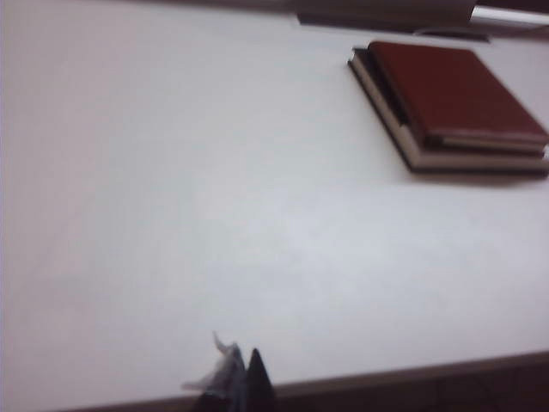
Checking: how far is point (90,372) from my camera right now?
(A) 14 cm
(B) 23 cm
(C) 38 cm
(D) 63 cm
B
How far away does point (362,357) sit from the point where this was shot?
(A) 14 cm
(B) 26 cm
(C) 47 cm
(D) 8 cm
B
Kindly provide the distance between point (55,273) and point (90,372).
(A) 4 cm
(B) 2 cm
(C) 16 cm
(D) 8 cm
D
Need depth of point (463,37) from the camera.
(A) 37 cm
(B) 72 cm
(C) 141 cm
B
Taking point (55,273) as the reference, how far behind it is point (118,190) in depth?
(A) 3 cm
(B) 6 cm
B
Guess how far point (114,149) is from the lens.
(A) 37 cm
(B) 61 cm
A
